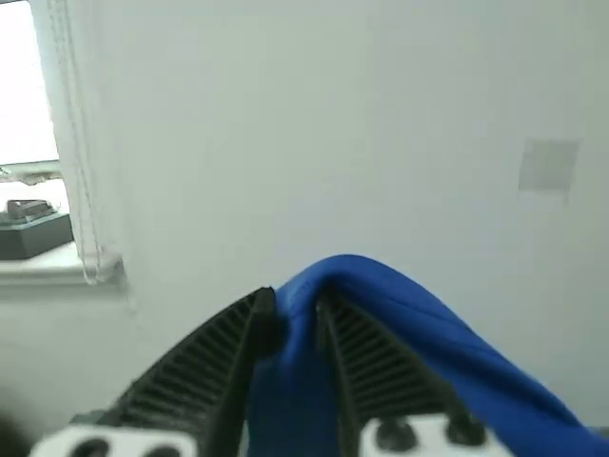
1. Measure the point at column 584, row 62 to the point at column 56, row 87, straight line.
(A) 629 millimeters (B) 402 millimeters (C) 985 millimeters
(A) 629 millimeters
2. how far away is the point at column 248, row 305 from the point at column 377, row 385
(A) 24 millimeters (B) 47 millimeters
(B) 47 millimeters
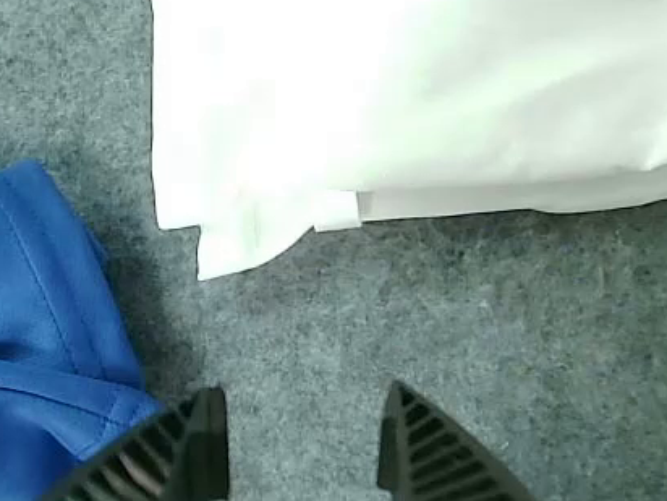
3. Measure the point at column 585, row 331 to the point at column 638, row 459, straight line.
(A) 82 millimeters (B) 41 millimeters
(B) 41 millimeters
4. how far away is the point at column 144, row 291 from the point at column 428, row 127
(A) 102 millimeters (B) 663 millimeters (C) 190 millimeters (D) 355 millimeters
(A) 102 millimeters
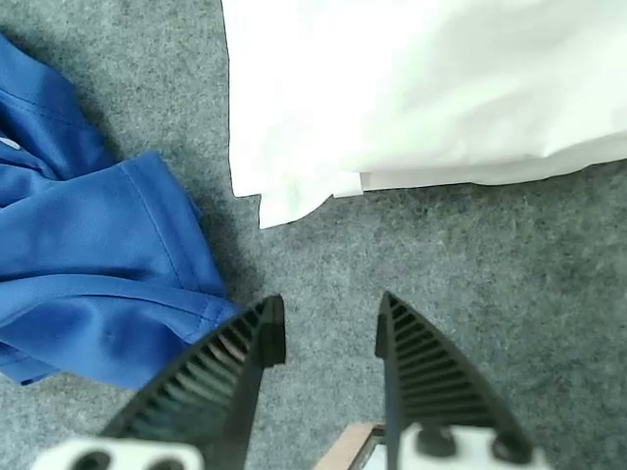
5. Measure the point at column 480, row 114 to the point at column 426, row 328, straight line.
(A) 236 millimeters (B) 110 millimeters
(B) 110 millimeters
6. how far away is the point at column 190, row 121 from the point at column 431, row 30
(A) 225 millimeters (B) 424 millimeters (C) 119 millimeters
(C) 119 millimeters
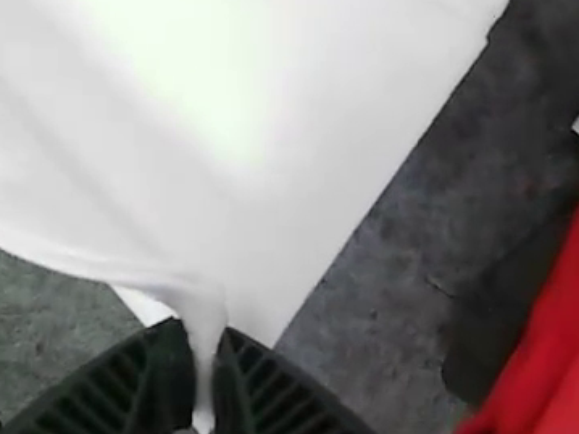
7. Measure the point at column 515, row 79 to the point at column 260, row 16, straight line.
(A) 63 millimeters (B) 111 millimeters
(A) 63 millimeters
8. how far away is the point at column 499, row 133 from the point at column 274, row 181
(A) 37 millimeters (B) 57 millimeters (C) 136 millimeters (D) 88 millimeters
(B) 57 millimeters
